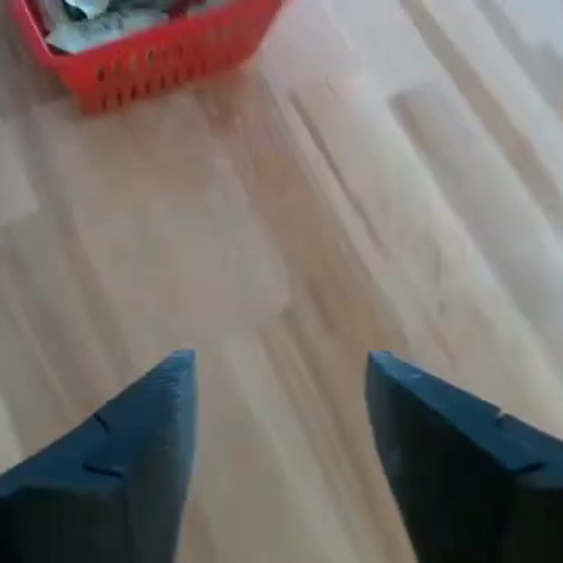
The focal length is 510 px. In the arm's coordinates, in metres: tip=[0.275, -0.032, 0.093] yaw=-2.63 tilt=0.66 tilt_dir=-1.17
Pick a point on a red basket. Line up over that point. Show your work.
Red basket: at (143, 64)
Going straight down, the gripper lands at: (241, 403)
Gap right in the picture ~ -0.045 m
Gap up in the picture ~ 0.138 m
Picture right, in the arm's axes = (cos(yaw), sin(yaw)) = (cos(-2.63), sin(-2.63)) = (-0.872, -0.490)
Picture up, in the arm's axes = (-sin(yaw), cos(yaw)) = (0.490, -0.872)
Move = gap right * picture right + gap up * picture up = -0.045 * (-0.872, -0.490) + 0.138 * (0.490, -0.872) = (0.107, -0.098) m
Goal = tip + move = (0.275, -0.032) + (0.107, -0.098) = (0.382, -0.130) m
Distance to move = sqrt(0.107**2 + (-0.098)**2) = 0.145 m
Lined up before the move (within 0.02 m)? 0.145 >= 0.02, so no
